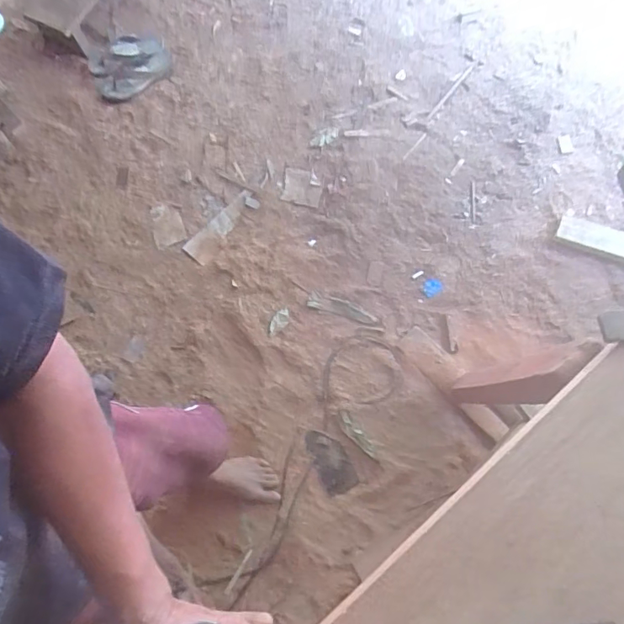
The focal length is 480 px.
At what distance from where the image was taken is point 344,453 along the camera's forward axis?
1241 millimetres

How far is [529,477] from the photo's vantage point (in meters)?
0.483

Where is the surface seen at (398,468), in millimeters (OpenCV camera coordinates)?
(221, 402, 1221)

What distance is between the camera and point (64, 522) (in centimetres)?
36.2

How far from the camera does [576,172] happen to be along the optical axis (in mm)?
1476

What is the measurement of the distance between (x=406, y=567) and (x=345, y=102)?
1402mm

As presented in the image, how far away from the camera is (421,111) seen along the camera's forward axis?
1526 mm

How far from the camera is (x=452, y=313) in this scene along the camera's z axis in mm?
1346

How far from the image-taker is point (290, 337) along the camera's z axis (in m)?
1.313

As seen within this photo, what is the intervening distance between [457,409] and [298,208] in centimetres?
71.2

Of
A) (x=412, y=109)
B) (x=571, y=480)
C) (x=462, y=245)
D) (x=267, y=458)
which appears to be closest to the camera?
(x=571, y=480)

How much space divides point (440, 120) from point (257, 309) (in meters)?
0.823

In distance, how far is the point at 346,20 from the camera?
156.5cm

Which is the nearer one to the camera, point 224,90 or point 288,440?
point 288,440

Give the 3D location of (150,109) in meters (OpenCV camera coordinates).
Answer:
(-0.483, -0.605, 1.490)

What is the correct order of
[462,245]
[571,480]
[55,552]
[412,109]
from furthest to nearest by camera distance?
1. [412,109]
2. [462,245]
3. [571,480]
4. [55,552]

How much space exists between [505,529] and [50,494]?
0.408 metres

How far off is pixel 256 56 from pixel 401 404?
1.160 meters

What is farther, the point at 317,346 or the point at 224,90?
the point at 224,90

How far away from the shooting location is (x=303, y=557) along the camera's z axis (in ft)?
3.772

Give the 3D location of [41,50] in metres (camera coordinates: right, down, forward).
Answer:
(-0.816, -0.789, 1.510)

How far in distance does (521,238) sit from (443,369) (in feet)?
1.539

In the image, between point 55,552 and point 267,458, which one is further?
point 267,458
